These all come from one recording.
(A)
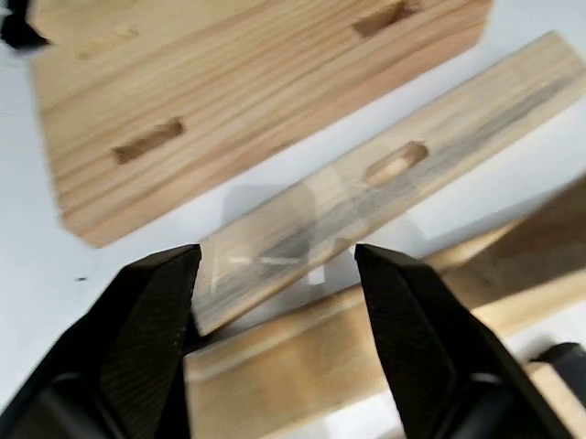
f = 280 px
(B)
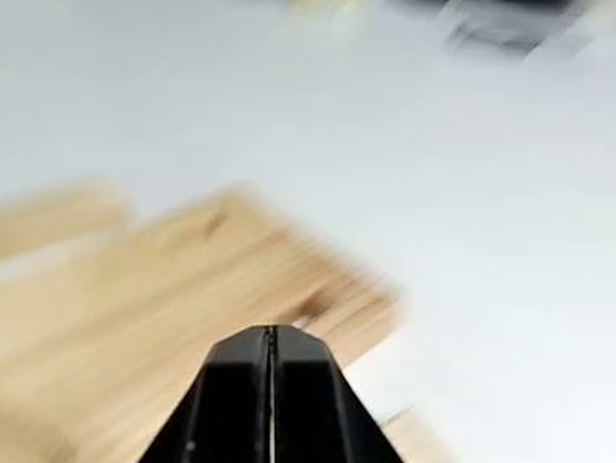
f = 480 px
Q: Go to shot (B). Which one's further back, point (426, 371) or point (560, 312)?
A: point (560, 312)
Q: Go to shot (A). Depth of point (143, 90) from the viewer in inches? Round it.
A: about 6 inches
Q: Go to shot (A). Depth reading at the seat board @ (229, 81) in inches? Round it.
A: about 6 inches
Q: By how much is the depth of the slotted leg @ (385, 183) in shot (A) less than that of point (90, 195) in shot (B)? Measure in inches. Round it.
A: 7 inches
